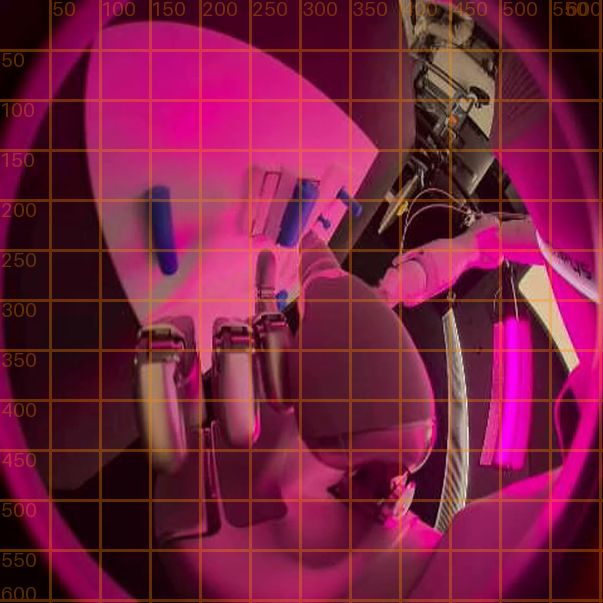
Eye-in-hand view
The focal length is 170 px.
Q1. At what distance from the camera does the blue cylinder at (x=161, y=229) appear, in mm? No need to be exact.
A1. Maybe 76 millimeters.

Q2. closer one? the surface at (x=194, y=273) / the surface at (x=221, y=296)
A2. Should be the surface at (x=194, y=273).

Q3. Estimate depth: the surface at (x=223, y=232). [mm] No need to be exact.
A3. About 137 millimeters from the camera.

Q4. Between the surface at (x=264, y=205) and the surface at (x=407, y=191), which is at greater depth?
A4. The surface at (x=407, y=191), by depth.

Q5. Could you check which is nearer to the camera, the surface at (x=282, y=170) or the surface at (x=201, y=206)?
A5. Should be the surface at (x=201, y=206).

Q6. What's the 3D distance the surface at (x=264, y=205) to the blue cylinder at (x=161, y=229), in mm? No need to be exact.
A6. Looks like 86 millimeters.

